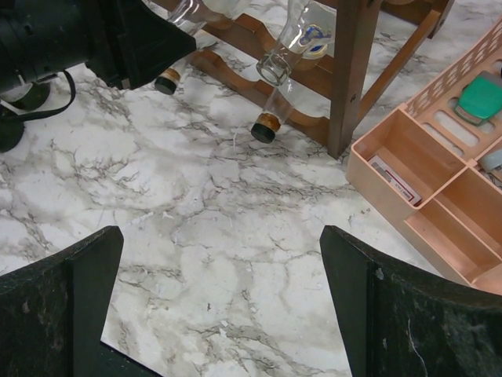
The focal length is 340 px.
The organiser at (468, 214) sideways from the fingers: how far? In cm, please.

25.0 centimeters to the right

How far to the side of the end effector does the wine rack at (335, 78) lie? In cm, please.

8.7 centimeters to the right

Along the gripper's axis, how far is the wine rack at (335, 78) ahead of the jaws? In cm, please.

16.1 centimeters

If the hand keeps moving straight where it points, how far until the fingertips are level with the organiser at (468, 214)? In cm, please.

12.5 centimeters

